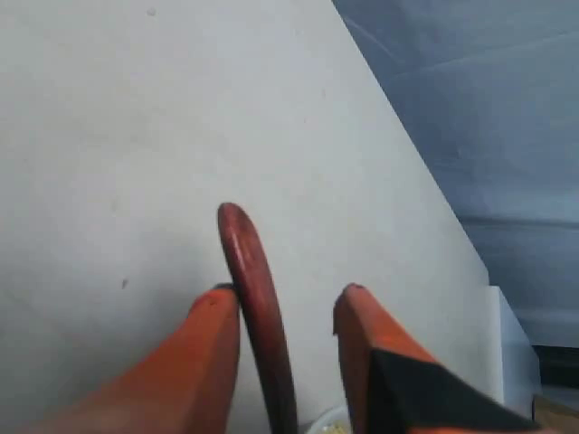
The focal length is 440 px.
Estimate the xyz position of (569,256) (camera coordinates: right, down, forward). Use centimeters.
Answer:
(67.6, 14.3, 108.2)

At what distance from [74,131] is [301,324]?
172 mm

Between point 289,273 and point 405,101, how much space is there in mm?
492

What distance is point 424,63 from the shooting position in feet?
1.992

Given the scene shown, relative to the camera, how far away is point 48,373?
0.133 metres

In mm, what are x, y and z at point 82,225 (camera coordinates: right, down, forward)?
(-68, 9, 148)

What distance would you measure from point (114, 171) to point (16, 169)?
0.111 feet

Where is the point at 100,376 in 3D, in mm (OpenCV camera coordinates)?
(-61, 59, 147)

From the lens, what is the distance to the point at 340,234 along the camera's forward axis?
33.0 centimetres

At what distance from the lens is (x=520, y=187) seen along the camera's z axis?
2.779 ft

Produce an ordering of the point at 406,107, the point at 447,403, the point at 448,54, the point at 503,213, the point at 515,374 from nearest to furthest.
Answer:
1. the point at 447,403
2. the point at 448,54
3. the point at 406,107
4. the point at 503,213
5. the point at 515,374

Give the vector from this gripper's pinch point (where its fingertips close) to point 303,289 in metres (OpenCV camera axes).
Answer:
(0.008, 0.025, 0.151)

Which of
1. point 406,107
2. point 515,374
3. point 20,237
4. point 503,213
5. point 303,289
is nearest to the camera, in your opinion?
point 20,237

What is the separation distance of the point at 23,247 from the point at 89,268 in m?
0.023

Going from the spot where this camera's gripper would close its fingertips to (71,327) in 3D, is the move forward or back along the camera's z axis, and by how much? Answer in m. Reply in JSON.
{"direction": "forward", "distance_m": 0.021}

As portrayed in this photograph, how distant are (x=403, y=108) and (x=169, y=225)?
0.579 m

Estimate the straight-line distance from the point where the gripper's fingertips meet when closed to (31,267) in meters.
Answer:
0.079

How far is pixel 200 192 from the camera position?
0.199 metres

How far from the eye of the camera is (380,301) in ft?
1.281

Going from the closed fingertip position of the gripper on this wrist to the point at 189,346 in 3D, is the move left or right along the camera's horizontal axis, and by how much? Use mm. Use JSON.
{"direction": "left", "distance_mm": 20}

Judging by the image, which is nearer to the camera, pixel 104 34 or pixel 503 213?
pixel 104 34

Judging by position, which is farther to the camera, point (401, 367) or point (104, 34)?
point (104, 34)

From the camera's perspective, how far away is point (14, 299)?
0.127 m

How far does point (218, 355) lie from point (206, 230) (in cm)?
11.5

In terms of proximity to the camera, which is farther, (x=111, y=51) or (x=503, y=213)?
(x=503, y=213)

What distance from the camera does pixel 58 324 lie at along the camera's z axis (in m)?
0.137

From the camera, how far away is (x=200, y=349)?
8.3 centimetres
